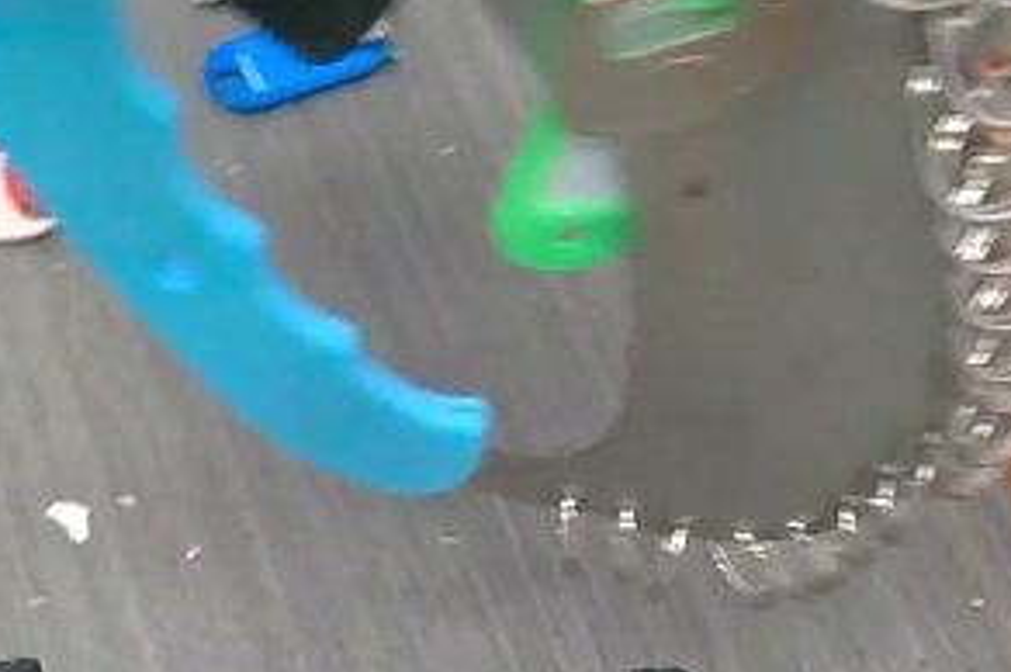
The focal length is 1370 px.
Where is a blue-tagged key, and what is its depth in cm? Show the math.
Position in the image: (251, 74)
Opposite edges: (206, 72), (372, 72)
Size in the image = 372 - 206 = 166 px
Physical size ≈ 4.1 cm
Distance from the camera = focal length × physical size / size in the image = 1370 × 4.1 / 166 = 33.8 cm
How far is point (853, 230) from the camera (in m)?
0.16
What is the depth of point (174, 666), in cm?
28.5
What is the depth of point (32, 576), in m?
0.29
